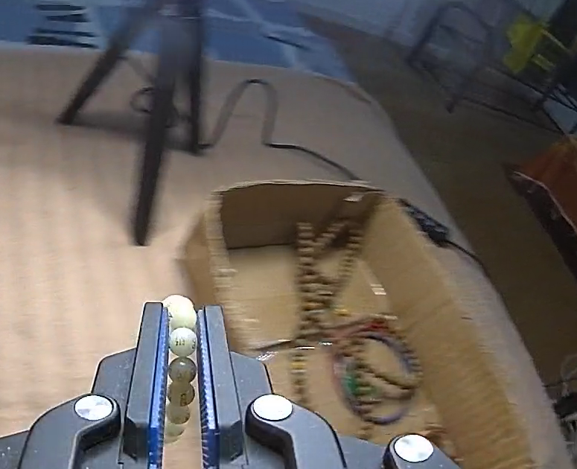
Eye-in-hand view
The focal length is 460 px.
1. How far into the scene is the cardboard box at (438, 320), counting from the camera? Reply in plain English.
From the lens, the cardboard box at (438, 320) is about 33.5 cm away.
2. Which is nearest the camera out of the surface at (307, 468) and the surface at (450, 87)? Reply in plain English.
In this photo, of the surface at (307, 468) and the surface at (450, 87), the one closer to the camera is the surface at (307, 468).
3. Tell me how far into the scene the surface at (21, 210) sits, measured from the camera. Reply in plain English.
The surface at (21, 210) is at a depth of 27.0 cm.
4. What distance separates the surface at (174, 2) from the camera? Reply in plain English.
In this image, the depth of the surface at (174, 2) is roughly 24.0 cm.
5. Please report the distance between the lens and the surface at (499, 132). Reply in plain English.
The photo places the surface at (499, 132) at a depth of 194.6 cm.
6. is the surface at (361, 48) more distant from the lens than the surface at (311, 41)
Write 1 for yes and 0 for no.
1
